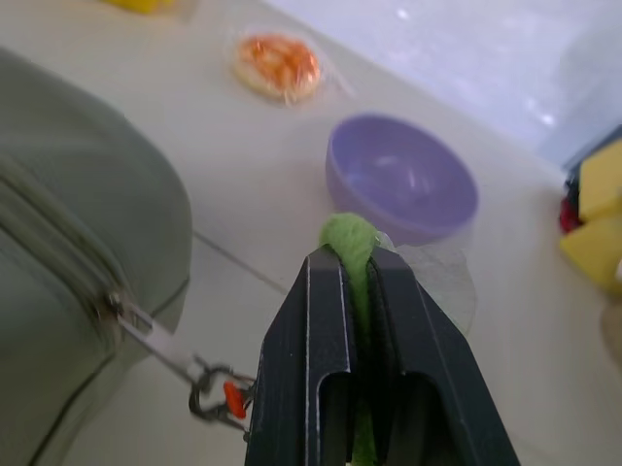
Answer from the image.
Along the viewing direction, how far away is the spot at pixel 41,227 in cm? 10.4
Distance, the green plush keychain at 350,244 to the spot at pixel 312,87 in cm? 42.9
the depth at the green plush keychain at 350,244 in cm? 8.6
